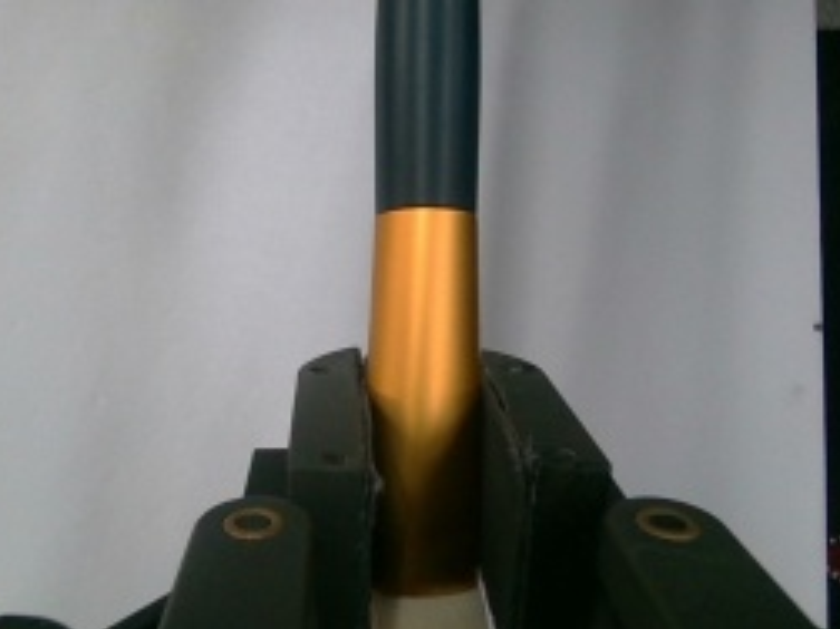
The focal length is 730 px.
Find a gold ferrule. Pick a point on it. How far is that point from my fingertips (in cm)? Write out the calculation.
Where the fingertips would meet: at (403, 449), depth ≈ 11.4 cm
Gold ferrule: at (423, 513), depth ≈ 8.2 cm
Ahead = object depth − fingertip depth = 8.2 − 11.4 = -3.2 cm
Right of the fingertips ≈ 0.0 cm
Down from the fingertips ≈ 0.5 cm
Straight-line distance = √(ahead² + right² + down²) = √((-3.2)² + 0.0² + 0.5²) = 3.2 cm
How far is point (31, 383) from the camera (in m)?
0.181
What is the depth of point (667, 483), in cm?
17.9
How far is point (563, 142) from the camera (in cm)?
20.4
